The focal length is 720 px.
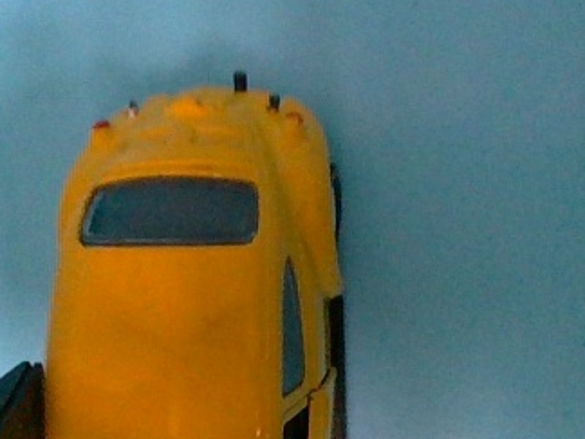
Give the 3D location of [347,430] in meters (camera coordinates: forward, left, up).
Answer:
(0.125, -0.009, -0.037)

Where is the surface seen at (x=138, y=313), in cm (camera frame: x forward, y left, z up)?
(8.8, 1.9, -1.2)

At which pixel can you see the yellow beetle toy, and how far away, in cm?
[183,387], 8.6 cm

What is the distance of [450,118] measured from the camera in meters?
0.125

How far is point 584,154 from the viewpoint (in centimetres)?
12.1

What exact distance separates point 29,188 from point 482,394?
93 mm

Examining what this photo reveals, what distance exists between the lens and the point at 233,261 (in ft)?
0.293

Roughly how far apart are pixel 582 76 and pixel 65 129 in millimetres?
94

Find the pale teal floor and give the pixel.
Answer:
(551, 42)

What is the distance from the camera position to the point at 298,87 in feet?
0.426

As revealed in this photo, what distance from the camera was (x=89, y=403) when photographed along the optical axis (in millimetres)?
88

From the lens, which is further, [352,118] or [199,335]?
[352,118]

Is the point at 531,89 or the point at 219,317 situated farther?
the point at 531,89

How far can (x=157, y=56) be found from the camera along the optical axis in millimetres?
135

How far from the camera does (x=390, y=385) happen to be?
125 mm

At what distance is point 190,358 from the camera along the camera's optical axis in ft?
0.284

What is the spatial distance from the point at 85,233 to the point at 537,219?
0.241 ft

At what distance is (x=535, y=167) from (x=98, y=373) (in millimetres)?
78

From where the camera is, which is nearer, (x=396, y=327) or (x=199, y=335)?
(x=199, y=335)
